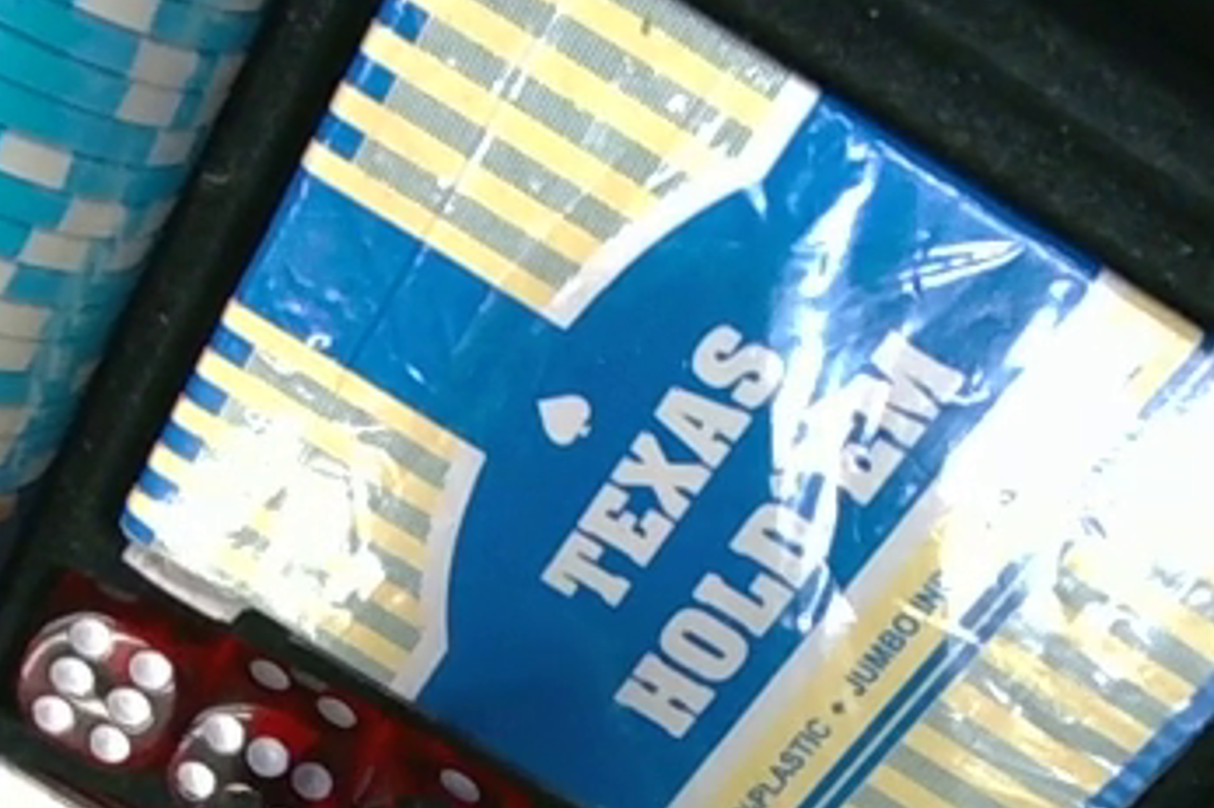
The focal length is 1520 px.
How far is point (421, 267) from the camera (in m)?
0.125
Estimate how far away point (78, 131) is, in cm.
11.3
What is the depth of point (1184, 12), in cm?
9.7
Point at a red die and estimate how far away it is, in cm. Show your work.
Pixel: (99, 676)
Edges: (28, 651), (172, 723)
Apparent span = √((172 - 28)² + (723 - 651)²) = 161 px
Real span ≈ 1.6 cm
Depth = focal length × real span / apparent span = 1520 × 1.6 / 161 = 15.1 cm
